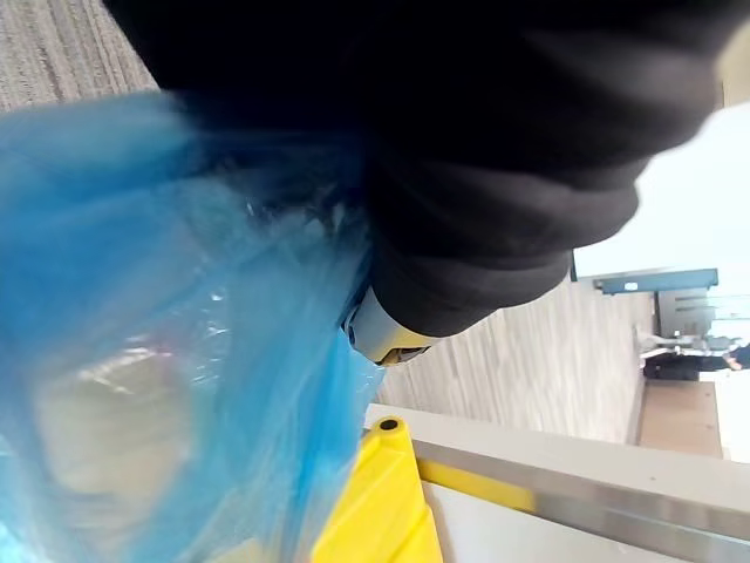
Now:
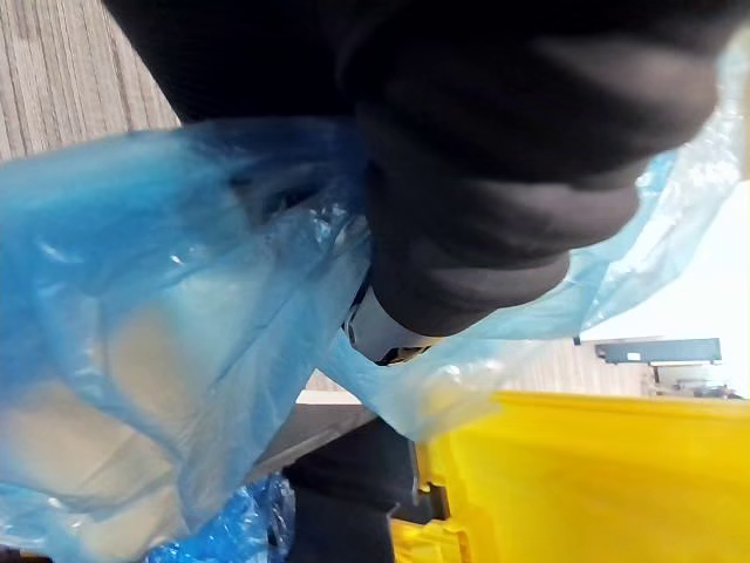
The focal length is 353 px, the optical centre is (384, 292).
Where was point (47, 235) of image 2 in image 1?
out of view
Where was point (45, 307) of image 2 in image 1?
out of view
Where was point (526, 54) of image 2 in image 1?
on the gripper
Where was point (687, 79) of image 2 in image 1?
on the gripper
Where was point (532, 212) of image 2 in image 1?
on the gripper
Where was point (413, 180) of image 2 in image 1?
on the gripper
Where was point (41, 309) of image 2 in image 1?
out of view
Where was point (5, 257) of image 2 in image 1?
out of view
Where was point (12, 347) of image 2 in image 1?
out of view
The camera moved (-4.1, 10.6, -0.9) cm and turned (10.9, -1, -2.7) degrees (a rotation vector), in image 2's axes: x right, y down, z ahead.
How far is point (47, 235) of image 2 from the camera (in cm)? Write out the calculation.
Same point in image 1: out of view, so can't triangulate
Depth ≈ 9.8 cm
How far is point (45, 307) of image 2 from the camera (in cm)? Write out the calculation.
Same point in image 1: out of view, so can't triangulate
Depth ≈ 10.9 cm
